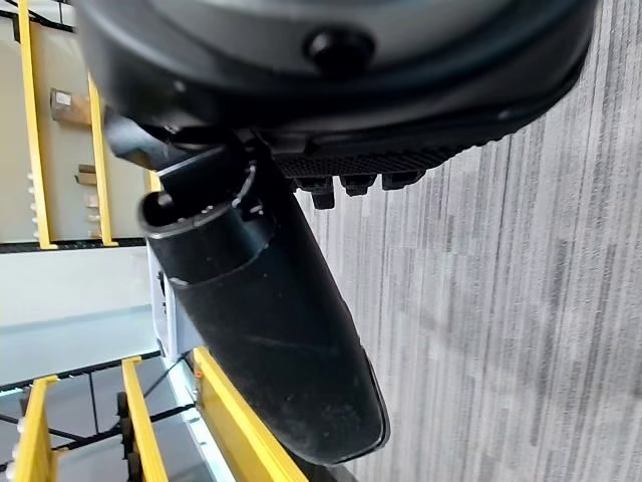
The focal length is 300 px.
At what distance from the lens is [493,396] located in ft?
2.14

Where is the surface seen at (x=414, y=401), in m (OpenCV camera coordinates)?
(0.257, 0.412, 0.821)

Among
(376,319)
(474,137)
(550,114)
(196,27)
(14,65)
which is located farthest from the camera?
(14,65)

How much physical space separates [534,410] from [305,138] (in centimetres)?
75.4

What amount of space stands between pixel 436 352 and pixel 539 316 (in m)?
0.26

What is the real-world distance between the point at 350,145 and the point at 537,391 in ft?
2.38

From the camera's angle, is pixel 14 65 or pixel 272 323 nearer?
pixel 272 323

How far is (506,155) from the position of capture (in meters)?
0.59

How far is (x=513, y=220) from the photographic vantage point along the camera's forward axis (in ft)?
1.94

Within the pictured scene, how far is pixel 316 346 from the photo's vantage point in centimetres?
7.5

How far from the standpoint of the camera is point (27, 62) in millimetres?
1324

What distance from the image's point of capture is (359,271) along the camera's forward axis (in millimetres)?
960

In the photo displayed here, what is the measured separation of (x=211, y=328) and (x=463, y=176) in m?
0.70

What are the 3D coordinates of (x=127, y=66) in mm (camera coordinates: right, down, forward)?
(-29, -27, 46)

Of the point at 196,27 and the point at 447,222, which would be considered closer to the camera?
the point at 196,27

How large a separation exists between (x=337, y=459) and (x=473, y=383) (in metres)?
0.72

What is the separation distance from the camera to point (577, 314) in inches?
20.52

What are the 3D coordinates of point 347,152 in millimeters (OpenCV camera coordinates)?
(6, -22, 68)

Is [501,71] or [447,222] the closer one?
[501,71]

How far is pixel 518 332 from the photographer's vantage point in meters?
0.60

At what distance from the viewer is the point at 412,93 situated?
0.05 meters

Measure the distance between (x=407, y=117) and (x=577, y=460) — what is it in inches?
30.33

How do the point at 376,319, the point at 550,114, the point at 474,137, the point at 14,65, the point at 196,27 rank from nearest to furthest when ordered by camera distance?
1. the point at 196,27
2. the point at 474,137
3. the point at 550,114
4. the point at 376,319
5. the point at 14,65
